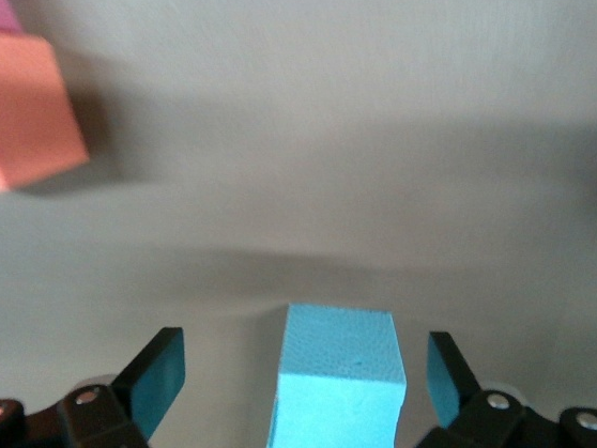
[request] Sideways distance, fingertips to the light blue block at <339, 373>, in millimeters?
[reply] 13 millimeters right
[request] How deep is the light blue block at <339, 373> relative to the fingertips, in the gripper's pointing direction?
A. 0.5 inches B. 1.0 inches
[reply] B
